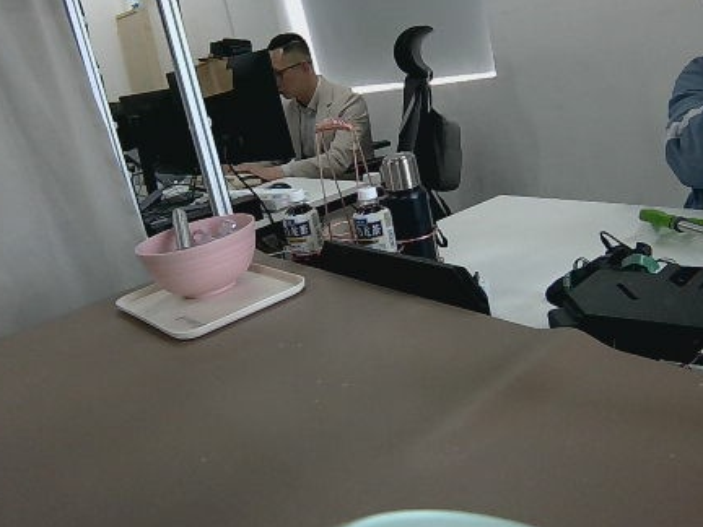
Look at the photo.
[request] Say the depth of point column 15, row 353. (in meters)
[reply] 1.186 m.
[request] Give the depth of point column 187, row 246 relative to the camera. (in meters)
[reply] 1.222 m.
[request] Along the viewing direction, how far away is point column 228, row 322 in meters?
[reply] 1.093 m.
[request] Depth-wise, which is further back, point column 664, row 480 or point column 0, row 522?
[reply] Point column 0, row 522.
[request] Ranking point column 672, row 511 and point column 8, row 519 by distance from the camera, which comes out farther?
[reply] Point column 8, row 519.
